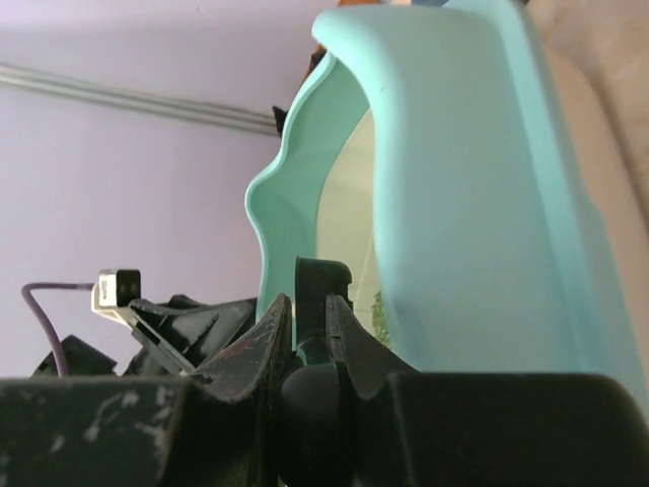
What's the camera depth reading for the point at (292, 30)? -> 664 millimeters
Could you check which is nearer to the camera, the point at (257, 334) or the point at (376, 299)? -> the point at (257, 334)
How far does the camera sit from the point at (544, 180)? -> 166 millimeters
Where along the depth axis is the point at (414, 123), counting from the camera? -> 170 millimeters
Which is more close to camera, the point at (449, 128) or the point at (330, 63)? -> the point at (449, 128)
